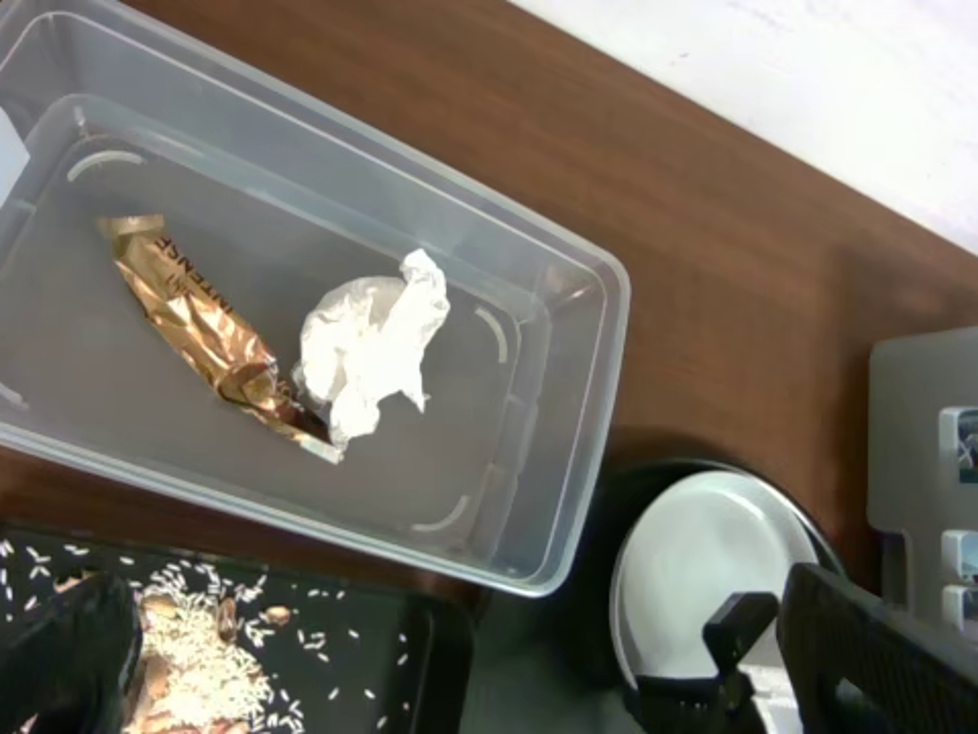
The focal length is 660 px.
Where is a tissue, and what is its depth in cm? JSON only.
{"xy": [373, 323], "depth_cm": 36.2}
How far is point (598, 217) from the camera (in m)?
0.500
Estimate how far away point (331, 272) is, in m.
0.404
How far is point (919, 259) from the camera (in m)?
0.650
